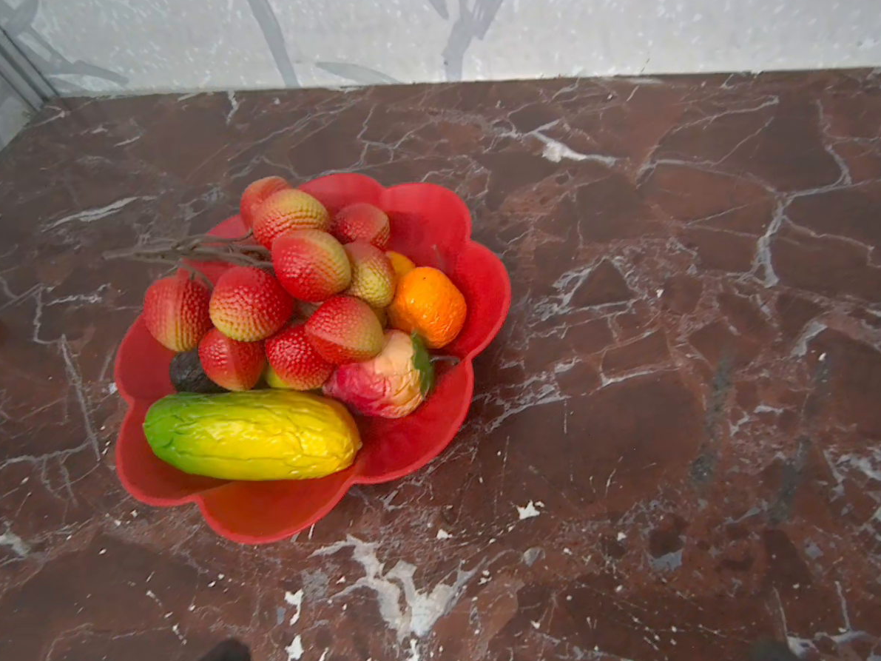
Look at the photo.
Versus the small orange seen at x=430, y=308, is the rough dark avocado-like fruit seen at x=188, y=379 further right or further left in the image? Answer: left
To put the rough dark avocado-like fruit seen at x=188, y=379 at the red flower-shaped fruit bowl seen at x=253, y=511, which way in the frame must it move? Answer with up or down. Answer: down
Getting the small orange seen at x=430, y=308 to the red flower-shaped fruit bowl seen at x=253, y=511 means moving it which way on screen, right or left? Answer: left
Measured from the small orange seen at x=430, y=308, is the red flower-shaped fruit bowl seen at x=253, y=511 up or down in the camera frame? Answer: down
